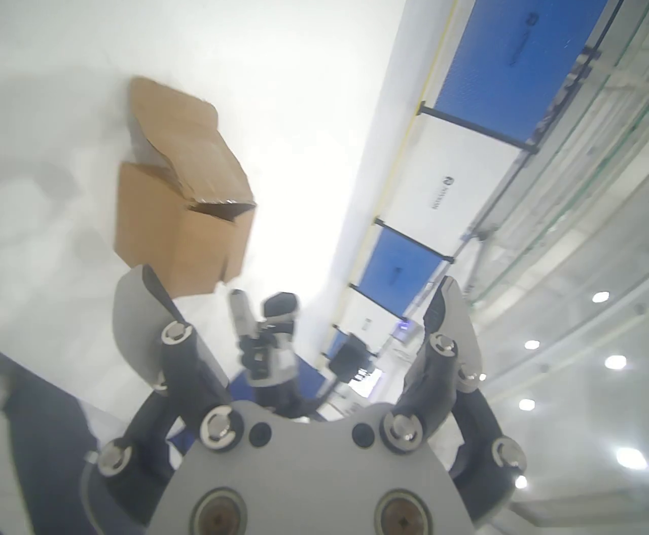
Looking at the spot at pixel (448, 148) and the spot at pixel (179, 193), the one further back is the spot at pixel (448, 148).
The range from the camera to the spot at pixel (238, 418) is 0.06 meters.
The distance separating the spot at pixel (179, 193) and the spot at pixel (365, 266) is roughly 4.05 meters.
